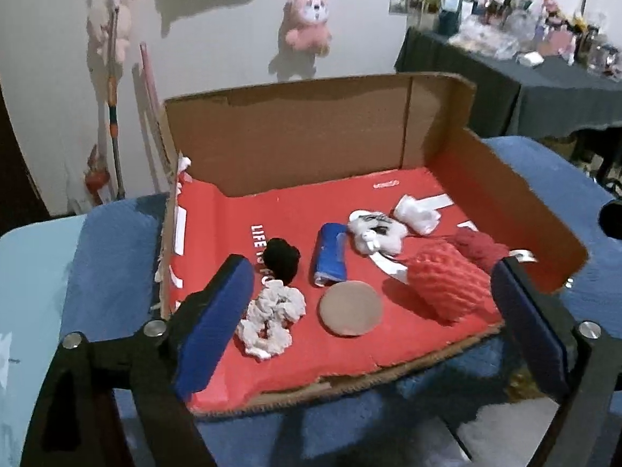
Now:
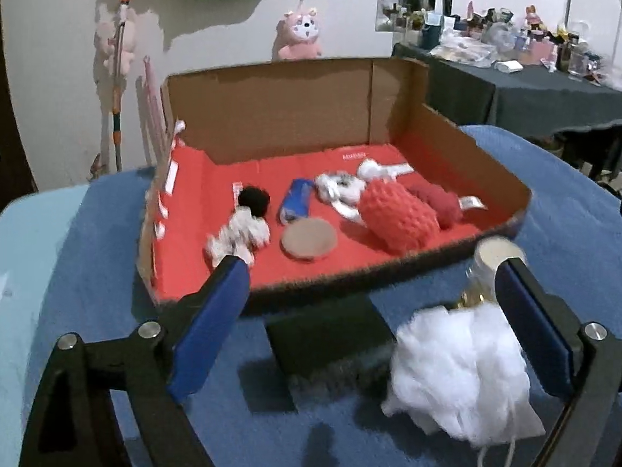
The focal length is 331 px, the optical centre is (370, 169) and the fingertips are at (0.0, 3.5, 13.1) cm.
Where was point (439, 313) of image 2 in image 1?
[502, 409]
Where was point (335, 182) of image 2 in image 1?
[372, 228]
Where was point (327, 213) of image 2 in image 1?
[367, 271]
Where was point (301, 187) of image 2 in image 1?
[334, 238]
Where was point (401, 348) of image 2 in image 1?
[475, 461]
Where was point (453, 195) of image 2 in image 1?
[503, 247]
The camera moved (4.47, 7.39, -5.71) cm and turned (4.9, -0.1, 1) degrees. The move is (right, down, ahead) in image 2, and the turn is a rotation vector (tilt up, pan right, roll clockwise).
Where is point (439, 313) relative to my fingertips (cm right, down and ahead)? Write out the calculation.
Same point in image 1: (502, 409)
Lens distortion: too large to triangulate
Depth by eye ≈ 19.1 cm
Right of the camera ≈ 4.3 cm
Down from the camera ≈ 9.1 cm
Offset = (right, down, depth) - fingertips = (4.3, 9.1, 19.1) - (0.0, 3.5, 13.1) = (4.3, 5.6, 6.0) cm
Between the fingers? no
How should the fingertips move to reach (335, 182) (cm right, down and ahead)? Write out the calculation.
Same point in image 1: (372, 228)
Lens distortion: small
Corrected for the turn = (372, 228) rotated by (-4.9, 0.1, -1) degrees = (374, 258)
Disparity in y = 258 - 182 = 76 px
Pixels from centre = 258 - 169 = 89 px
Depth = (focal length * move down - pixels from centre * move ahead) / disparity = (331 * 7.39 - 89 * (-5.71)) / 76 = (2446.09 - (-508.19)) / 76 = 2954.28 / 76 = 38.9 cm
Right of the camera = (x - centre x) * depth / focal length = (335 - 370) * 38.9 / 331 = -4.1 cm
Down from the camera = (y - centre y) * depth / focal length = (182 - 169) * 38.9 / 331 = 1.5 cm
Offset = (right, down, depth) - fingertips = (-4.1, 1.5, 38.9) - (0.0, 3.5, 13.1) = (-4.1, -2.0, 25.8) cm
Between the fingers? no
